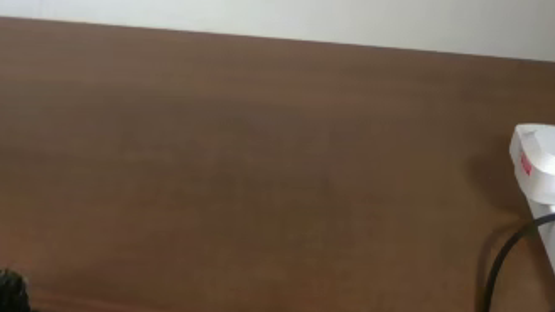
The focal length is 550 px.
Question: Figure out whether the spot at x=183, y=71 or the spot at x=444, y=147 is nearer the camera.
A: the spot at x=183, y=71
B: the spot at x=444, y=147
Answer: B

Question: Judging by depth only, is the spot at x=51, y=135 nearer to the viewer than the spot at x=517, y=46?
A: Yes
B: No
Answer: A

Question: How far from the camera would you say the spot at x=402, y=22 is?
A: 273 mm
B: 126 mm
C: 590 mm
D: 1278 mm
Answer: C

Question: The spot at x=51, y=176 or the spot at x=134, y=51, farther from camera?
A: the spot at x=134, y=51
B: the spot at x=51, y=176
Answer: A

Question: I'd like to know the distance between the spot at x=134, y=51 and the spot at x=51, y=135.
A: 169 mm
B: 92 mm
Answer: A

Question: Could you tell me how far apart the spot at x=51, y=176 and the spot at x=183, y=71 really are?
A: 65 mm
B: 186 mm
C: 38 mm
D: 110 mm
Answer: B

